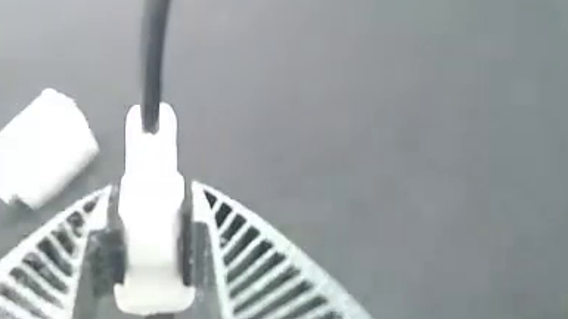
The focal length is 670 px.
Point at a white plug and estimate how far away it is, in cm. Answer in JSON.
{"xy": [152, 290], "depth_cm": 12.6}
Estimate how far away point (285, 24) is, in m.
0.44
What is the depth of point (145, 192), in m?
0.12
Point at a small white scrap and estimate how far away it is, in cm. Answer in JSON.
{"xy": [47, 143], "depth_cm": 33.6}
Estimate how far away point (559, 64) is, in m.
0.35
